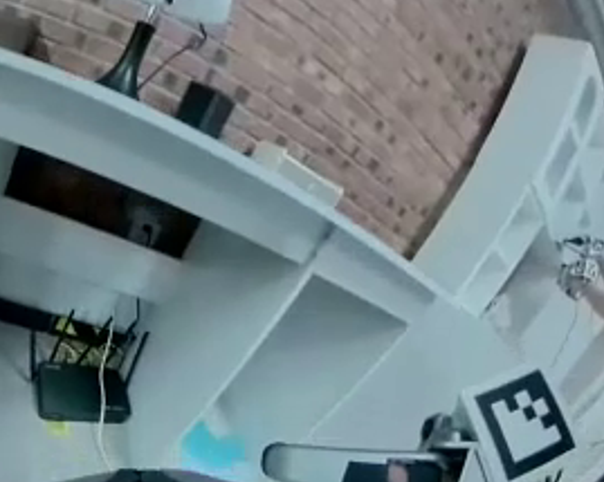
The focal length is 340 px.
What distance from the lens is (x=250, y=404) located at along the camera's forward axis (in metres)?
0.912

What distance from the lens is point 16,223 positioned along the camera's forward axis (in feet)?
1.967

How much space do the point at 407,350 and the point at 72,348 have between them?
1241 millimetres

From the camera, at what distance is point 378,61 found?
1147 mm

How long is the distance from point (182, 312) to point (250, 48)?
0.735 meters

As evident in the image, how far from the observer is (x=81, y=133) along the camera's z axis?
0.317 m

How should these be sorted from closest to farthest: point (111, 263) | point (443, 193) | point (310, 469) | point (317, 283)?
point (310, 469) < point (111, 263) < point (317, 283) < point (443, 193)

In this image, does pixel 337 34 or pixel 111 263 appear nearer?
pixel 111 263

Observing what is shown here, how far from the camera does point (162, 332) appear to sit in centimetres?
81.0

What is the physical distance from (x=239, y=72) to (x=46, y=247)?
70.1 centimetres

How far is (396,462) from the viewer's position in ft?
0.617

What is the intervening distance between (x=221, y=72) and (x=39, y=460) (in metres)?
1.081

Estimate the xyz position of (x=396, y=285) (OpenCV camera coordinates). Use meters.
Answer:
(0.171, 0.076, 0.655)

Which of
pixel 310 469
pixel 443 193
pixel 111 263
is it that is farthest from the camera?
pixel 443 193

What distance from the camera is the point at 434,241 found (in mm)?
1508

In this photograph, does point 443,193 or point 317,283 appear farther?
point 443,193

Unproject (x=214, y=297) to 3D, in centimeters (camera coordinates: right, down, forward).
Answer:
(-17.9, 11.7, 70.4)

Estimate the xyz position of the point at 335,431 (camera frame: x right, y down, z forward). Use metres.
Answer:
(0.191, 0.774, 1.365)

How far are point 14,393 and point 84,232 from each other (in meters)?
0.464

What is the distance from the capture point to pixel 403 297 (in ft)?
2.223

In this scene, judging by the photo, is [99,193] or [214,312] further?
[99,193]

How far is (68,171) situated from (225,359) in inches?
25.60

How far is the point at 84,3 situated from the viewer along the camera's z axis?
641 mm
